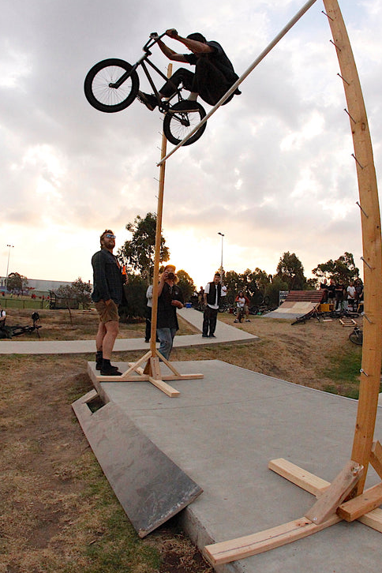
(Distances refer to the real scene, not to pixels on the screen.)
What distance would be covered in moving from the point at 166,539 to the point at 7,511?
1237mm

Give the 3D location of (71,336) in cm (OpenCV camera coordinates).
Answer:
(-330, 136, 1176)

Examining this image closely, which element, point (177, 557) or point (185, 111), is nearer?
point (177, 557)

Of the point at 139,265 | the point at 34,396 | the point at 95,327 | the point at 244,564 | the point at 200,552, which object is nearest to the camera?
the point at 244,564

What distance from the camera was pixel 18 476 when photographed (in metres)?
3.67

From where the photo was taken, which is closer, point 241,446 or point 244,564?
point 244,564

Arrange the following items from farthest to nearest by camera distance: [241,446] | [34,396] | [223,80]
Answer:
1. [34,396]
2. [223,80]
3. [241,446]

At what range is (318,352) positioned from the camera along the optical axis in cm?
1259

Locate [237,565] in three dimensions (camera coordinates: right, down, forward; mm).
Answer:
(220, 1326, 2125)

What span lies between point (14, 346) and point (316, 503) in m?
7.55

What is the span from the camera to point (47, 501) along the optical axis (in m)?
3.24

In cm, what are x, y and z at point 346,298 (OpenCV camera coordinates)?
(841, 61, 2303)

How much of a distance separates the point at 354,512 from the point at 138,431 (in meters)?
1.88

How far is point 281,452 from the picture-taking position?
351cm

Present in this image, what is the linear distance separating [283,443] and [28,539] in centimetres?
205

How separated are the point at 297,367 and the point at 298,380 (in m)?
0.89

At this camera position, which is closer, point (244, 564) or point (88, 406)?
point (244, 564)

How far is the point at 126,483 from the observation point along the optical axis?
3.19m

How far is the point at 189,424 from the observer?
13.8ft

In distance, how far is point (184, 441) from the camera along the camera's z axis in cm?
369

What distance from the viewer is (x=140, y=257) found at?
140 feet

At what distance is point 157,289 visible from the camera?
6.23 m

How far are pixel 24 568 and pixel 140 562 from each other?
2.09ft
